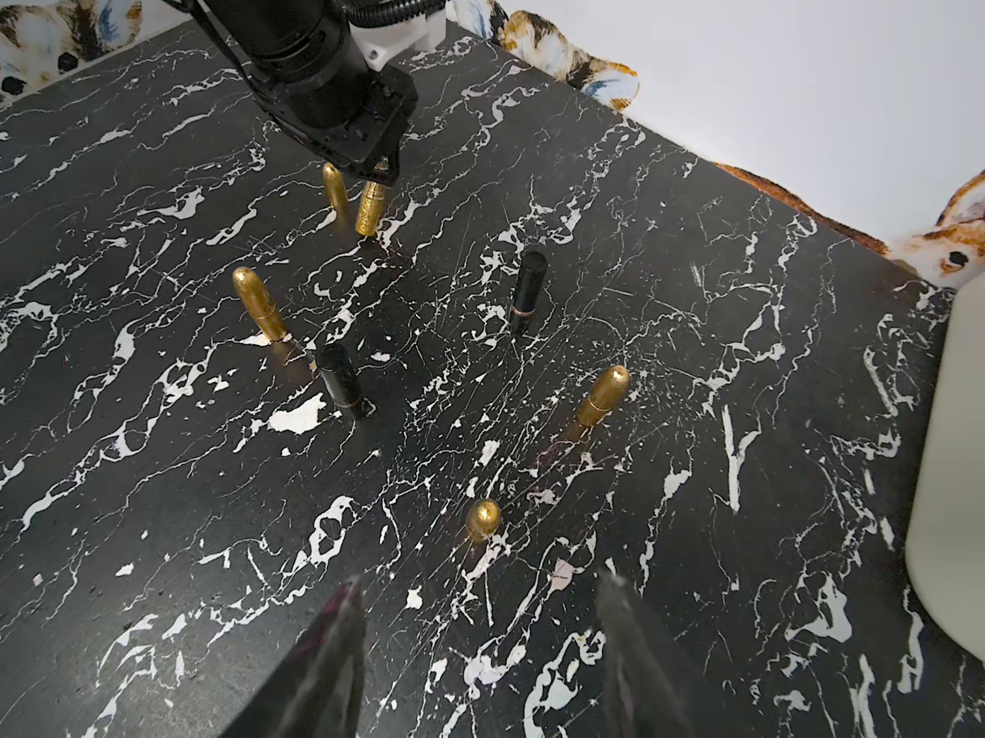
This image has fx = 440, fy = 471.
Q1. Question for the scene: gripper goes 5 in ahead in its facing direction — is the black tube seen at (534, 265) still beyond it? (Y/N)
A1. Y.

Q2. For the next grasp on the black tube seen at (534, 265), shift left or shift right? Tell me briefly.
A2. It's right for the black tube seen at (534, 265).

